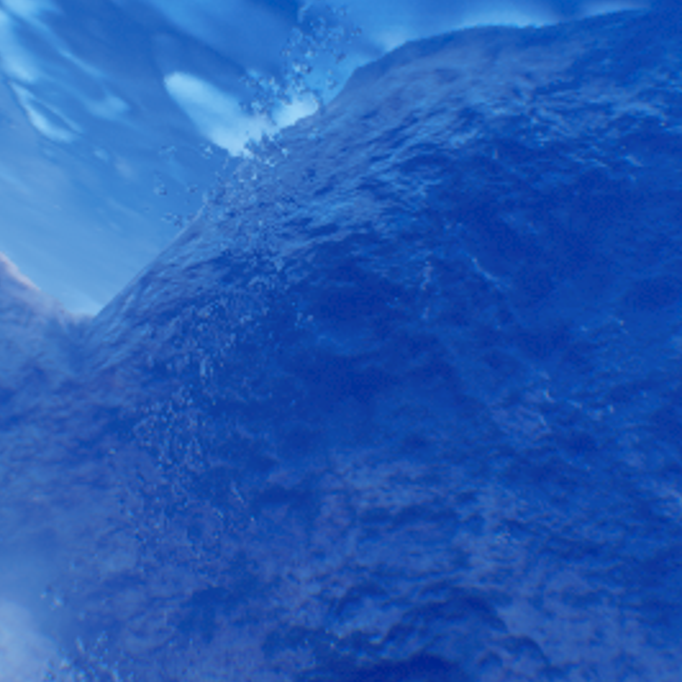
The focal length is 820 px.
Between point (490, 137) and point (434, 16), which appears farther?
point (434, 16)

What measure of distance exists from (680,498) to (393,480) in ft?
8.95

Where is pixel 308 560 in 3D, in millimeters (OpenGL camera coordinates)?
(-369, -1978, -8238)

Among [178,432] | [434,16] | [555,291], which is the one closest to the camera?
[178,432]

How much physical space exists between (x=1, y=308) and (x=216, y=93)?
5.55 m

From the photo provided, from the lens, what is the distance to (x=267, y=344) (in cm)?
883

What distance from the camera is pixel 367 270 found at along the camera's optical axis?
8.79 m

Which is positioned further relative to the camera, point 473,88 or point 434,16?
point 434,16

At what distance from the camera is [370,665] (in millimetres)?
7651

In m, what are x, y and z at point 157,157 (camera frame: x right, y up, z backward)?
(-3.60, 3.62, -15.24)

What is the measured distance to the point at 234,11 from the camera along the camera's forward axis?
11.0 metres

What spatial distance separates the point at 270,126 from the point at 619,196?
635cm

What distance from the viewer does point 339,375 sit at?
8.92m

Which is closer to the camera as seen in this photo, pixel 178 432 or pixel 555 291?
pixel 178 432

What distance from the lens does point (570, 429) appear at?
8.92 m

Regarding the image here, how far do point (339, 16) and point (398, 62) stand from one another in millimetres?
1033

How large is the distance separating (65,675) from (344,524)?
2995 mm

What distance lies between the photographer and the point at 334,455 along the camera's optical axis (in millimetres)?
8689

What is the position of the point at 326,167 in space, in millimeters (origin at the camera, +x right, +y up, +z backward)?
(-200, 2082, -9448)

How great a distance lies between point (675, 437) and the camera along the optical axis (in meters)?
9.03

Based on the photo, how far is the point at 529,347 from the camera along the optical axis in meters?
9.19

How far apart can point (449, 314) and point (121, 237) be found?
39.8 ft

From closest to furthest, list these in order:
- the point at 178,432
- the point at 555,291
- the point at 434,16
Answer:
the point at 178,432 < the point at 555,291 < the point at 434,16
